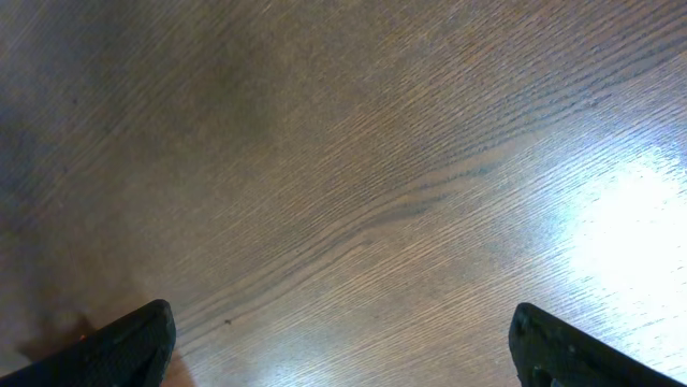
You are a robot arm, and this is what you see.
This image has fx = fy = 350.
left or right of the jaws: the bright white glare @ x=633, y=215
right

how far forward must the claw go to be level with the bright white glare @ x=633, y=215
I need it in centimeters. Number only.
12.4

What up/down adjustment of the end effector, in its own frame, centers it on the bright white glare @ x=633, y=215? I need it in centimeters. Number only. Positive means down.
3.4

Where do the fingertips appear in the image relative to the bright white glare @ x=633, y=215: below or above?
below

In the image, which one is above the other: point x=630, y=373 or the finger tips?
the finger tips

